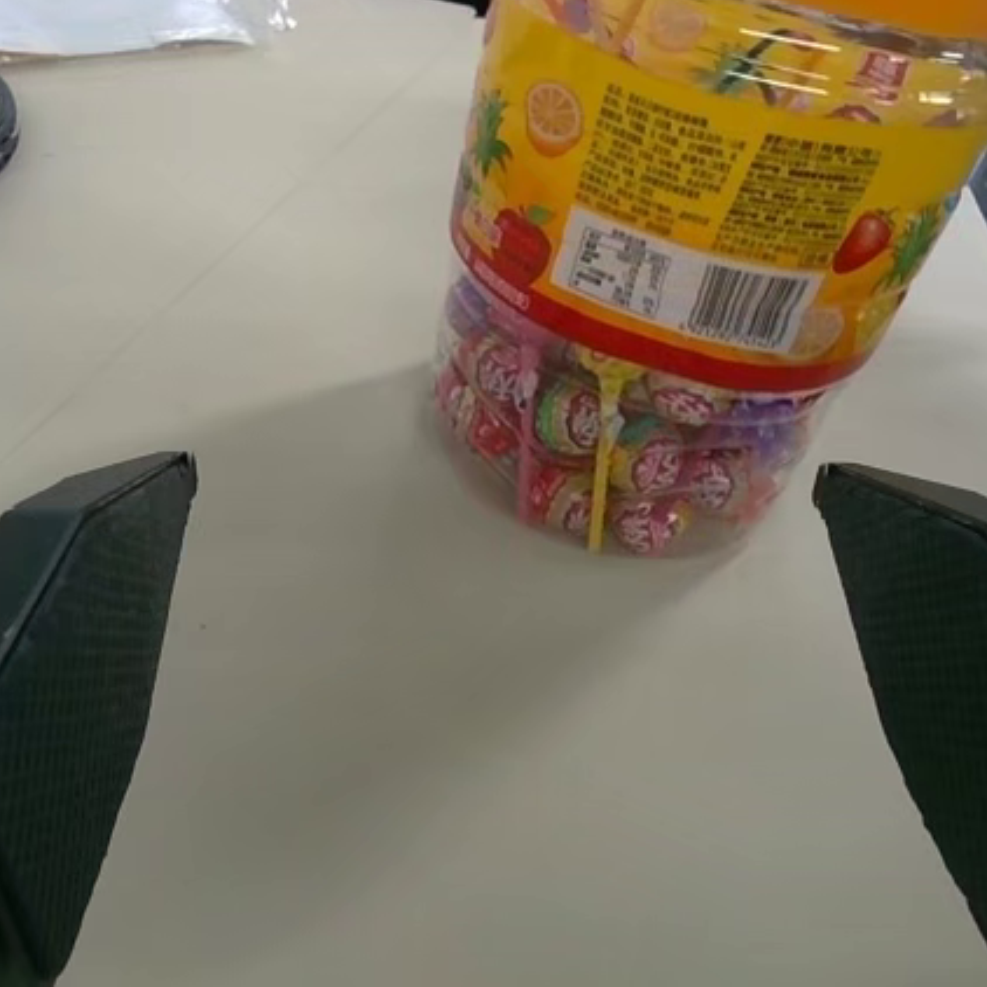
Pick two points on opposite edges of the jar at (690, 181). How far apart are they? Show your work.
Actual size: about 12.3 cm
Opposite edges: (466, 138), (941, 229)
Size in pixels = sqrt((941 - 466)^2 + (229 - 138)^2) = 484 px
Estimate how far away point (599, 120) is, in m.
0.210
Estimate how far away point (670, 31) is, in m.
0.196
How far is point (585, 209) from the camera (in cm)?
22.2
